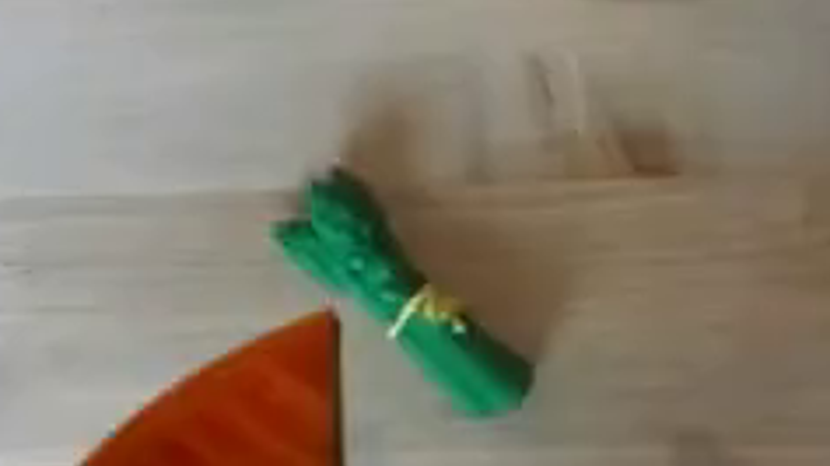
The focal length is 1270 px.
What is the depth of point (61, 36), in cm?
47.8
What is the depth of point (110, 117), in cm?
46.9
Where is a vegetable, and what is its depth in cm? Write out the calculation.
Position in the image: (407, 303)
Opposite edges: (300, 195), (513, 408)
Apparent span = √((513 - 300)² + (408 - 195)²) = 301 px
Physical span ≈ 10.3 cm
Distance from the camera = focal length × physical span / apparent span = 1270 × 10.3 / 301 = 43.5 cm
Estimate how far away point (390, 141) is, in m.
0.461
